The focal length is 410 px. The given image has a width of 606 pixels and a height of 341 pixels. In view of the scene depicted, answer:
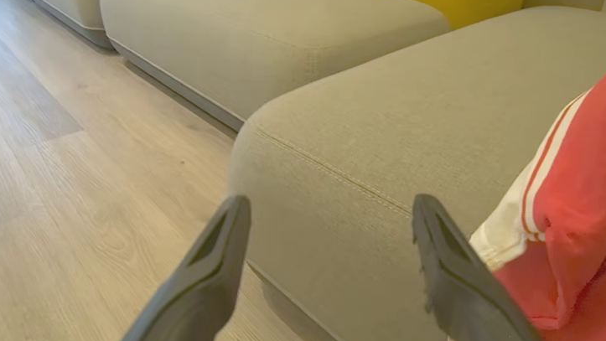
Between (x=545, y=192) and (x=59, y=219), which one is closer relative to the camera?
(x=545, y=192)

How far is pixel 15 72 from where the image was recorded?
1.588 m

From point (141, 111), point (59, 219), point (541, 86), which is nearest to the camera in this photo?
point (541, 86)

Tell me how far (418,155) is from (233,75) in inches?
25.97

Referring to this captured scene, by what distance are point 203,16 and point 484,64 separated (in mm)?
711

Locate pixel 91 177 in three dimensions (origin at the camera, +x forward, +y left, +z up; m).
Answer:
(1.039, 0.510, -0.015)

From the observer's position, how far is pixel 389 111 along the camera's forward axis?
506 mm

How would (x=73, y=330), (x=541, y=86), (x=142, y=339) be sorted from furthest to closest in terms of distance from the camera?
1. (x=73, y=330)
2. (x=541, y=86)
3. (x=142, y=339)

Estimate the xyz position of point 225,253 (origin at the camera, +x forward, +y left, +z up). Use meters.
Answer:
(0.091, 0.017, -0.018)

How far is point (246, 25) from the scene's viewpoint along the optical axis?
93.1 cm

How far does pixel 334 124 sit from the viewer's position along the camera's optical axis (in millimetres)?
506

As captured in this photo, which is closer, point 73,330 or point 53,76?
point 73,330

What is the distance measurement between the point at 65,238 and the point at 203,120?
531 mm

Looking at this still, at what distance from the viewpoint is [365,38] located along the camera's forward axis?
0.874m

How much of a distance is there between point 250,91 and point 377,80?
434 mm

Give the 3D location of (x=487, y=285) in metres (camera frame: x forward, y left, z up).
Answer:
(0.075, -0.035, -0.022)

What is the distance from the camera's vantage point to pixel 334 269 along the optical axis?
47.3 cm

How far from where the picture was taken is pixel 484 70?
0.608 m

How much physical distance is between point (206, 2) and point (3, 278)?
2.463 ft

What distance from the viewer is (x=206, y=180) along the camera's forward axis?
1017mm

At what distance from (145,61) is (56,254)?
79.2 cm

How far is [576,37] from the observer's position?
79.1 centimetres
